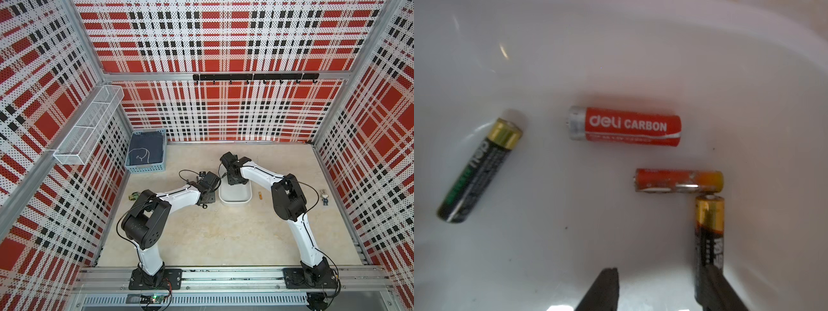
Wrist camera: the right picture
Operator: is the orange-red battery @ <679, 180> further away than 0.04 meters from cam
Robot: yes
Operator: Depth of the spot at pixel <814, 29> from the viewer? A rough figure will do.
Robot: approximately 0.11 meters
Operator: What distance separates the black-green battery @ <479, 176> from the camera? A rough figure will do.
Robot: approximately 0.10 meters
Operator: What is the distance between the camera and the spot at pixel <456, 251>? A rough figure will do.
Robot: approximately 0.11 meters
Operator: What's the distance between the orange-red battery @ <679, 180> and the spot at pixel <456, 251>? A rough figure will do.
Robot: approximately 0.10 meters
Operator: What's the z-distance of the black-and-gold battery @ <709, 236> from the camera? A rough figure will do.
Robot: approximately 0.10 meters
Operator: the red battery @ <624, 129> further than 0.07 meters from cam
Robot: yes
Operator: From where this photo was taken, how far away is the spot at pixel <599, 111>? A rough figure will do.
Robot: approximately 0.10 meters
